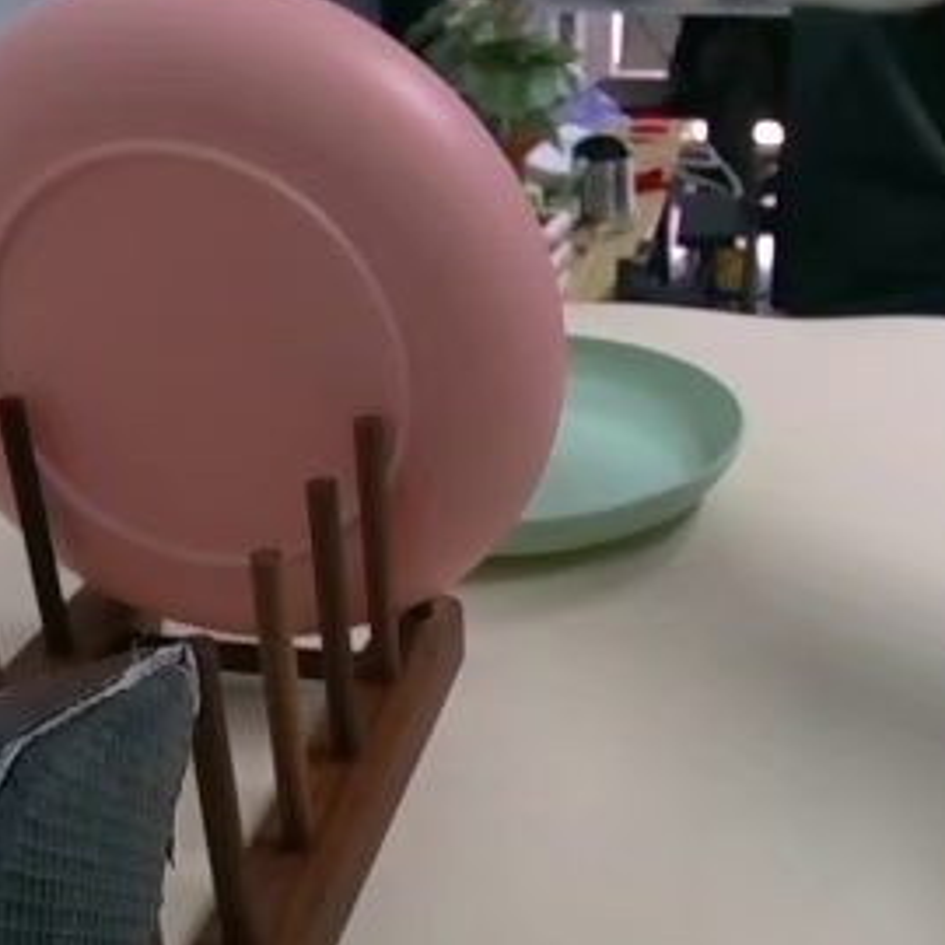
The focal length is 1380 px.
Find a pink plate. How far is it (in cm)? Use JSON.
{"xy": [204, 218], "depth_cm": 32.5}
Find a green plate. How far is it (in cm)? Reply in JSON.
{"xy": [645, 442], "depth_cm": 56.7}
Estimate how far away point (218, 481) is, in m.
0.361
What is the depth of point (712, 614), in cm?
44.3
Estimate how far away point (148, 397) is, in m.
0.350
